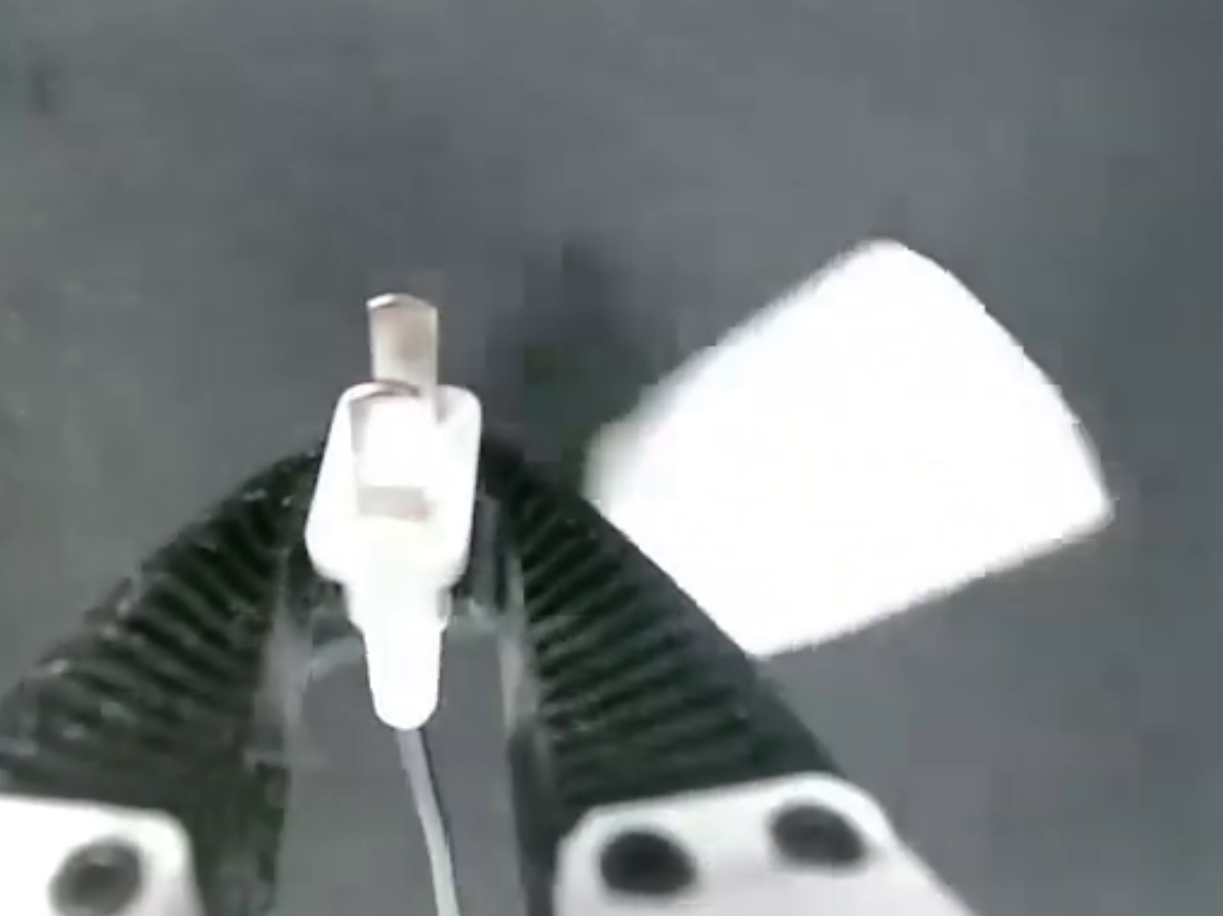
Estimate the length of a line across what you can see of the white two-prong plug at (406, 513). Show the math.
True span ≈ 1.7 cm
Endpoints: (317, 494), (472, 527)
Span in the image = √((472 − 317)² + (527 − 494)²) = 158 px
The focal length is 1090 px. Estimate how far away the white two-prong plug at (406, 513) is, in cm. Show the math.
Depth = focal length × true span / span in the image = 1090 × 1.7 / 158 = 11.7 cm
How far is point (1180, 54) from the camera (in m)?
0.108
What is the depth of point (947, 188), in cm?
11.9
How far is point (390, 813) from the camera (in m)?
0.199
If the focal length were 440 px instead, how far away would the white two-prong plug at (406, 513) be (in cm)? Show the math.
Depth = focal length × true span / span in the image = 440 × 1.7 / 158 = 4.7 cm
